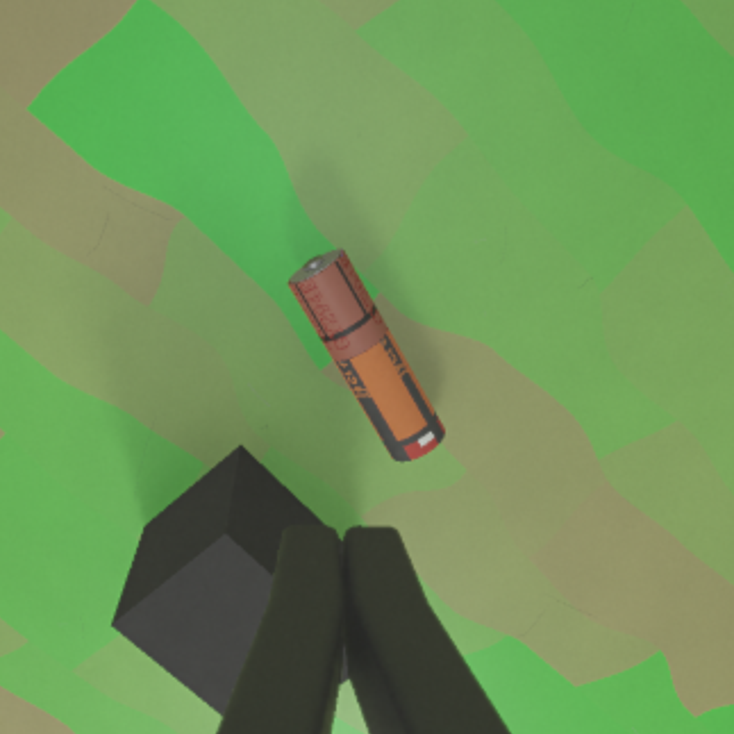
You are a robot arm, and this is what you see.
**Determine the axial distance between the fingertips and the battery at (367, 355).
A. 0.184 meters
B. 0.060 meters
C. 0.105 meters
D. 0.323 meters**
B. 0.060 meters

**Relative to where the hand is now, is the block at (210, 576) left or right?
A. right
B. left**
B. left

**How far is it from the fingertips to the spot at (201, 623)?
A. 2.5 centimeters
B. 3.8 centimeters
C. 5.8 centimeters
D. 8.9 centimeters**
C. 5.8 centimeters

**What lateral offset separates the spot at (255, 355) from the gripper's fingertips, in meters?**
left 0.016 meters

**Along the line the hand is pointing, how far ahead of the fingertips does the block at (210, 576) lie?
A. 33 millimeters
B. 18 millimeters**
A. 33 millimeters

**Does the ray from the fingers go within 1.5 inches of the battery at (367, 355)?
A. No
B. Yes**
B. Yes

